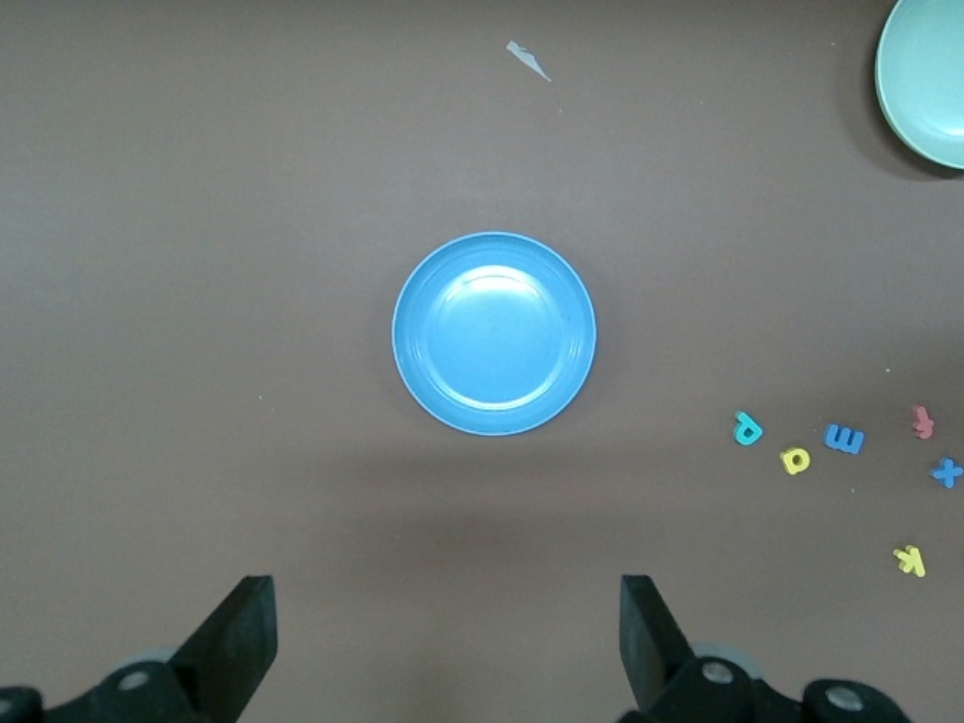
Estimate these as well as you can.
### am I lined up on the blue plate @ 493,324 to within 0.031 metres
A) Yes
B) No
B)

### Camera-to-blue plate @ 493,324 range?
A) 0.581 metres
B) 0.823 metres
A)

